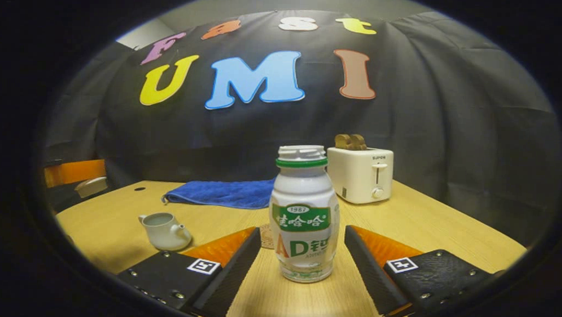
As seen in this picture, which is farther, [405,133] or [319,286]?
[405,133]

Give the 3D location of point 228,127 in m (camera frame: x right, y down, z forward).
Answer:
(-0.187, -0.128, 0.560)

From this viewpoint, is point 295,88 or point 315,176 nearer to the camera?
point 315,176

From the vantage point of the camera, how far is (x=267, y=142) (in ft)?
1.837

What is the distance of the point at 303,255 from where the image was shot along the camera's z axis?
12.0cm

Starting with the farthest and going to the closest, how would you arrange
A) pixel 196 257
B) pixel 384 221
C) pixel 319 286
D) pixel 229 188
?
1. pixel 229 188
2. pixel 384 221
3. pixel 319 286
4. pixel 196 257

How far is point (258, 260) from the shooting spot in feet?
0.576

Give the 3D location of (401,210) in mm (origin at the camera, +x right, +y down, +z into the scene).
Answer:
(265, 122, 272)

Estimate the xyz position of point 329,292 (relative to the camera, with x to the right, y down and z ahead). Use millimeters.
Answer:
(48, 157, 109)

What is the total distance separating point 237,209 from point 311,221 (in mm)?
271

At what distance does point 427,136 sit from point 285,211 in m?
0.641

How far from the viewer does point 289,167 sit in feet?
0.400

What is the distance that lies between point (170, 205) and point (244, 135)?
0.356m

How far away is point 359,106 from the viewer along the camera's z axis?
513 mm

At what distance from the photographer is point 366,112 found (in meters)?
0.513

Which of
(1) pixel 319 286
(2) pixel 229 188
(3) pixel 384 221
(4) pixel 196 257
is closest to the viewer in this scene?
(4) pixel 196 257

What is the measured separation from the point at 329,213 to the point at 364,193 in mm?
266

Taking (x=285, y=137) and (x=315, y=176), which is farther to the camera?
(x=285, y=137)

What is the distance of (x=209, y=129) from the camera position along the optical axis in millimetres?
565

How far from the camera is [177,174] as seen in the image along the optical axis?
61.6cm

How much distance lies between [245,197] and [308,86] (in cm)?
45.1

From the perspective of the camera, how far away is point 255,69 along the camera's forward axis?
516mm

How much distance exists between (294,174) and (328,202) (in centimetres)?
3.5
